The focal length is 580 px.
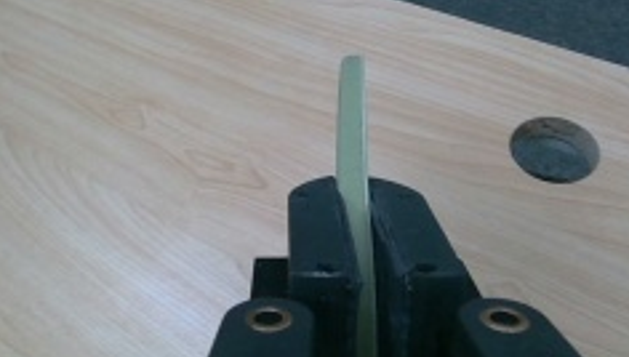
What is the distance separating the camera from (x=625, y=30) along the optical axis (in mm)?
1203

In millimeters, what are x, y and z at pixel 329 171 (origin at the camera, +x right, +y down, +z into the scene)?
(8, -4, 344)

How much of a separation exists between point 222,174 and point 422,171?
0.389 ft

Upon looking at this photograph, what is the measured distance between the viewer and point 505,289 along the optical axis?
291mm

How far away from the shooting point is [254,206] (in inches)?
13.17

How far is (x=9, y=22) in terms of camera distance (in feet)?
1.510

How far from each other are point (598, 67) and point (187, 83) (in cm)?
26.9

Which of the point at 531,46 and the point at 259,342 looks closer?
the point at 259,342

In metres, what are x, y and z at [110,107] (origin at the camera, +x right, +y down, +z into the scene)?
(-0.139, -0.048, 0.392)

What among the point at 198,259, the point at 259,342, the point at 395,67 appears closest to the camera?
the point at 259,342

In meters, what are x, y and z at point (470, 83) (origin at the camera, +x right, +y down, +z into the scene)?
(0.100, -0.061, 0.375)

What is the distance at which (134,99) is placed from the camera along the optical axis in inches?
15.53

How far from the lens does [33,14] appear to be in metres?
0.463

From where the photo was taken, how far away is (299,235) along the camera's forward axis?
0.087m

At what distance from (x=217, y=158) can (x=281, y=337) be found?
0.974 ft

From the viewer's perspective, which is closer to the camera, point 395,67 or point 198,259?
point 198,259

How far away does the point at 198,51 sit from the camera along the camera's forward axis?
41.8cm

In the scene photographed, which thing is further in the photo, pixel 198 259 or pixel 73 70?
pixel 73 70

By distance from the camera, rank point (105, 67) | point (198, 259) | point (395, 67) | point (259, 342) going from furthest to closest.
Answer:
point (105, 67) → point (395, 67) → point (198, 259) → point (259, 342)

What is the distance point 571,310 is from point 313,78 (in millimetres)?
212

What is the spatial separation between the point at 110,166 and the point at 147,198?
0.038 meters

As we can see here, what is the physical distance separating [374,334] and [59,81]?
1.278 feet

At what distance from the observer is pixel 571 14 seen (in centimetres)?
124.8
